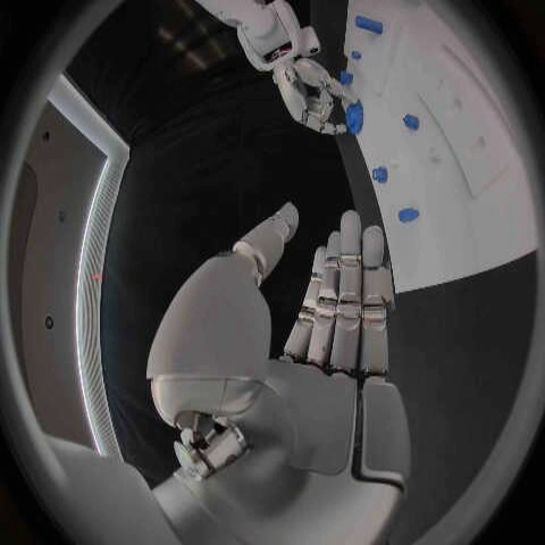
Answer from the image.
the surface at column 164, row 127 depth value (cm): 96.2
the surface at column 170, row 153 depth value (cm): 88.7
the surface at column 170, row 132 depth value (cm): 93.3
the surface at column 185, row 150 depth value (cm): 86.9
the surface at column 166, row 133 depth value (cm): 94.1
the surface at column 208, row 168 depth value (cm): 80.9
